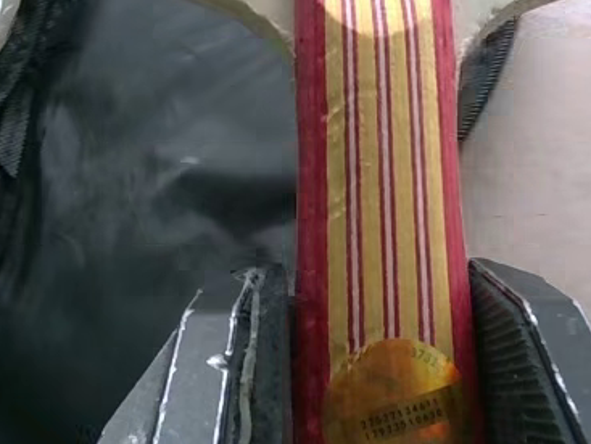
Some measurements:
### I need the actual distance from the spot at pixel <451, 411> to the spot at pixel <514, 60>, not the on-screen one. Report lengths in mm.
132

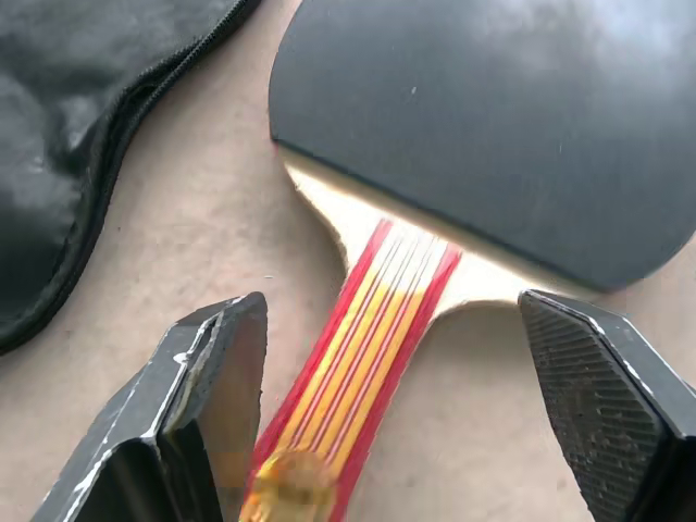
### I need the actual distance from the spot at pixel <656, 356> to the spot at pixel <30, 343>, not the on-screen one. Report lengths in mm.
158

